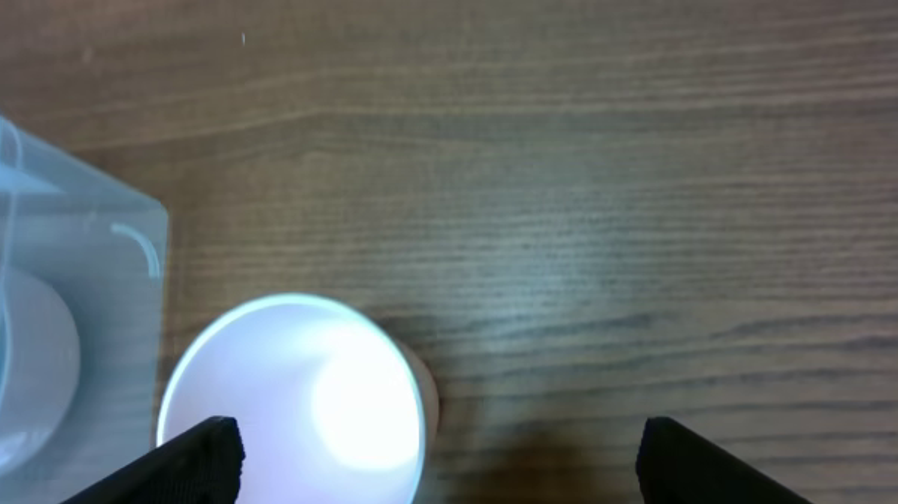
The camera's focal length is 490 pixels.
Measure the gap from the fingertips to the container at (x=62, y=233). 16.1 cm.
Distance of the cup at (x=295, y=368) from the gripper fingertips? 10.9 cm.
